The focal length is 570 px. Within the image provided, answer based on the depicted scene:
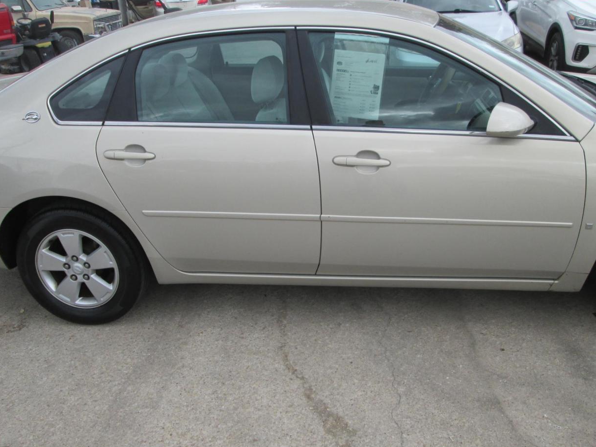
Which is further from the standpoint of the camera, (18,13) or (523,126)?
(18,13)

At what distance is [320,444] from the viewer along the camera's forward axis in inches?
93.3

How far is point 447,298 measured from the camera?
11.3ft

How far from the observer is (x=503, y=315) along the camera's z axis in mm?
3243

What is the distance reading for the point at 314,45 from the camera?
2856 mm

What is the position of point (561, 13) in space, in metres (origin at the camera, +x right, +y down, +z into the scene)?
(3.63, -2.89, 7.84)

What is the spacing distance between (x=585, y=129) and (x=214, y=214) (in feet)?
6.10

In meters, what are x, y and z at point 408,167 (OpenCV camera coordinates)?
(0.53, -0.27, 2.73)

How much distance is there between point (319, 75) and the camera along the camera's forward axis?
112 inches

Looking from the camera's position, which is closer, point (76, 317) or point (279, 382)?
point (279, 382)

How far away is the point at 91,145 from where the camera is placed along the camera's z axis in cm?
287

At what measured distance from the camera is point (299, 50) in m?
2.85

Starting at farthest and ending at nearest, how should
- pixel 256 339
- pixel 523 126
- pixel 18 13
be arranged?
pixel 18 13 > pixel 256 339 > pixel 523 126

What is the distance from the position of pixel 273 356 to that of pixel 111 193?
119cm

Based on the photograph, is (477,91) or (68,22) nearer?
(477,91)

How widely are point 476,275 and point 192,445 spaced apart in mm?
1660

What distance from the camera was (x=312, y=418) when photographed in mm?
2514

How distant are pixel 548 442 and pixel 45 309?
2.80 meters

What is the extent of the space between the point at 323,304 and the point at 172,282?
2.97ft

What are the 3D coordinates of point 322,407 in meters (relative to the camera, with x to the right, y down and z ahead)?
(0.11, 0.84, 2.57)

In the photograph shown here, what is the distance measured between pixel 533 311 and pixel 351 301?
1.05 meters

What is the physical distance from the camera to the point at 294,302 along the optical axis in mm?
3450

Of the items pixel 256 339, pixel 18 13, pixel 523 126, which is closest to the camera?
pixel 523 126
